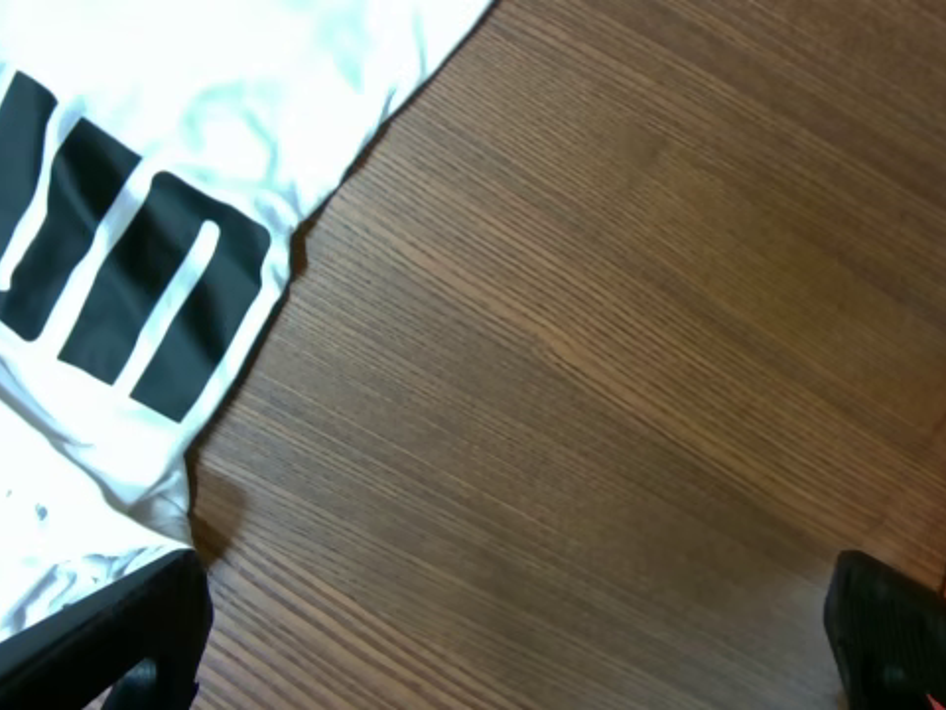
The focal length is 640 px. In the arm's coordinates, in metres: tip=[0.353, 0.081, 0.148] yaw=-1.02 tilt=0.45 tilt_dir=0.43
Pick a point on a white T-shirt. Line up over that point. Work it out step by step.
White T-shirt: at (131, 135)
Spot straight below the gripper: (497, 438)
Offset right in the picture ≈ -0.130 m
Offset up in the picture ≈ 0.109 m
Picture right, in the arm's axes = (cos(yaw), sin(yaw)) = (cos(-1.02), sin(-1.02)) = (0.523, -0.852)
Picture up, in the arm's axes = (-sin(yaw), cos(yaw)) = (0.852, 0.523)
Move = offset right × picture right + offset up × picture up = -0.130 × (0.523, -0.852) + 0.109 × (0.852, 0.523) = (0.025, 0.168) m
Target = tip + move = (0.353, 0.081) + (0.025, 0.168) = (0.378, 0.249) m
Length of the move = √(0.025² + 0.168²) = 0.170 m
Lined up before the move (within 0.02 m)? 0.170 ≥ 0.02, so no
